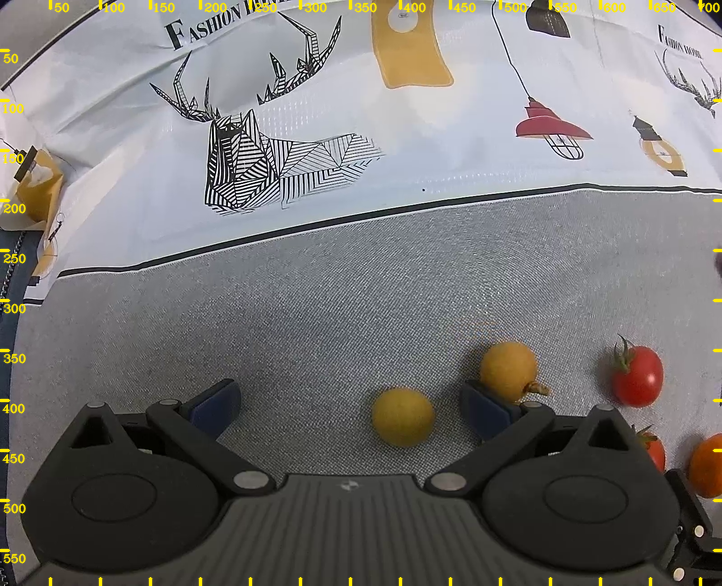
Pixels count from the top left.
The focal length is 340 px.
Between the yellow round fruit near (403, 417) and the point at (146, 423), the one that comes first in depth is the point at (146, 423).
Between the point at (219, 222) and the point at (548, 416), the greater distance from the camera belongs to the point at (219, 222).
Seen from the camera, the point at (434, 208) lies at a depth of 19.1 cm.
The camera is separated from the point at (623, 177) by 18.9 cm.
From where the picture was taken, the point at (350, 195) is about 20.1 cm away.
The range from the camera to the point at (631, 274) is 15.7 cm.
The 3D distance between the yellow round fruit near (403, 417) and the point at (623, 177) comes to 25.2 cm.
